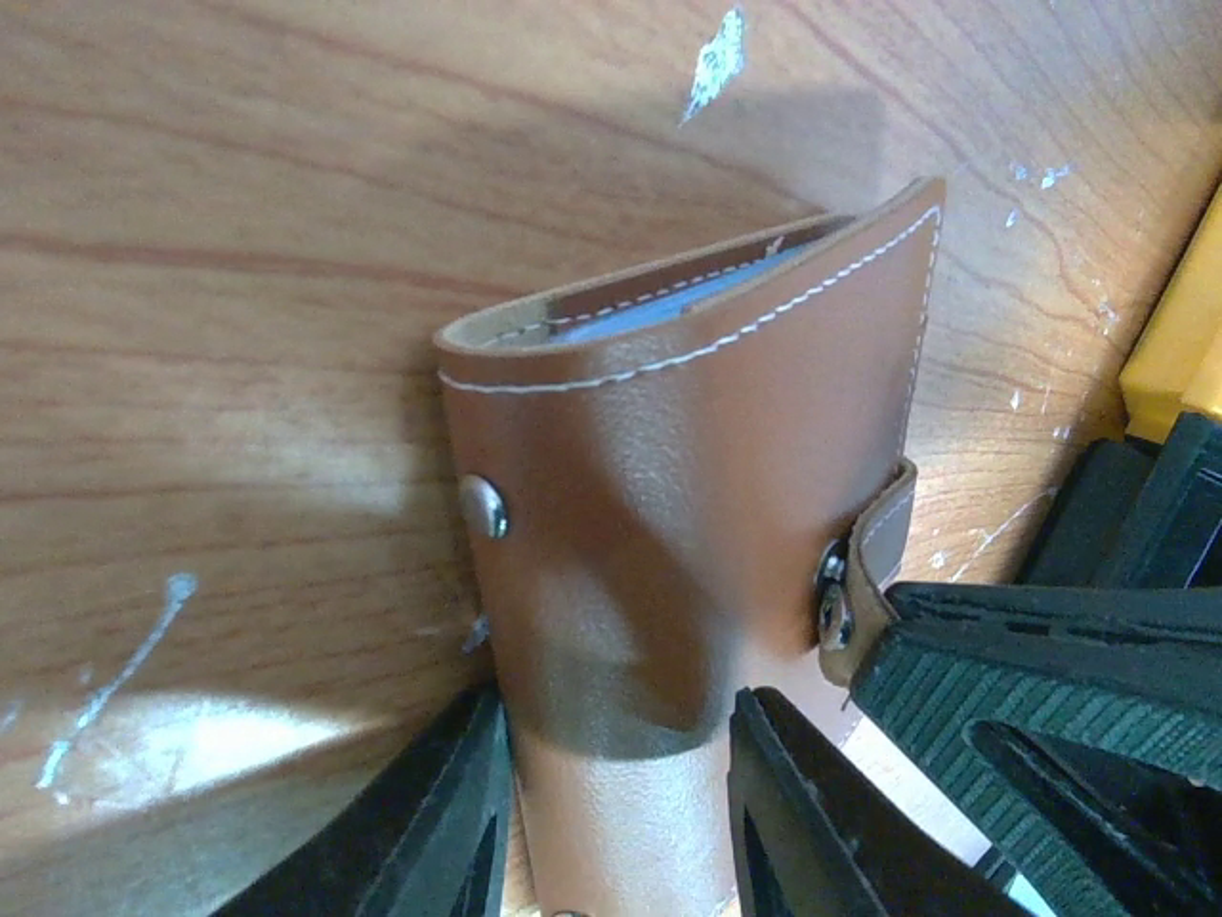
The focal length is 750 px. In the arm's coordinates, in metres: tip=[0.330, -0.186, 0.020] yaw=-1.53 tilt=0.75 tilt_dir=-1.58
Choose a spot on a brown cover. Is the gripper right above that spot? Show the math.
Brown cover: at (680, 463)
Where the gripper would land: (615, 734)
Offset right in the picture ≈ 0.002 m
Offset up in the picture ≈ 0.041 m
Picture right, in the arm's axes = (cos(yaw), sin(yaw)) = (cos(-1.53), sin(-1.53)) = (0.041, -0.999)
Picture up, in the arm's axes = (-sin(yaw), cos(yaw)) = (0.999, 0.041)
Move = offset right × picture right + offset up × picture up = 0.002 × (0.041, -0.999) + 0.041 × (0.999, 0.041) = (0.041, 0.000) m
Goal = tip + move = (0.330, -0.186) + (0.041, 0.000) = (0.371, -0.186) m
Length of the move = √(0.041² + 0.000²) = 0.041 m
Lined up (within 0.02 m)? 0.041 ≥ 0.02, so no
